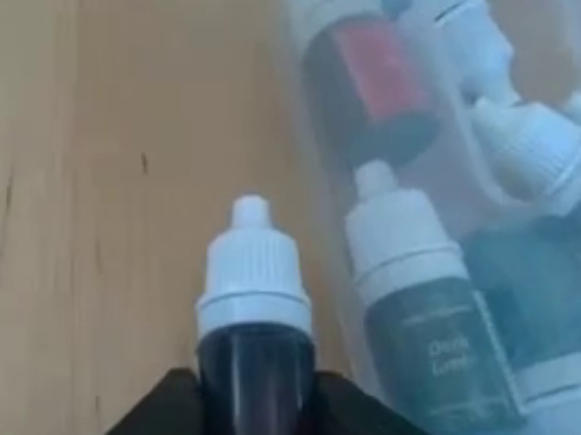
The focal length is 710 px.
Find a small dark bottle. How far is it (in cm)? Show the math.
Location: (371, 103)
Endpoints: (303, 73), (400, 35)
Size in pixels = sqrt((400 - 303)**2 + (73 - 35)**2) = 104 px
True size ~ 1.9 cm
Distance = focal length * true size / size in pixels = 710 * 1.9 / 104 = 13.0 cm
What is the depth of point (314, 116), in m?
0.14
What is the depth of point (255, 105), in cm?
13.9
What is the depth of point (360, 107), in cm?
12.1
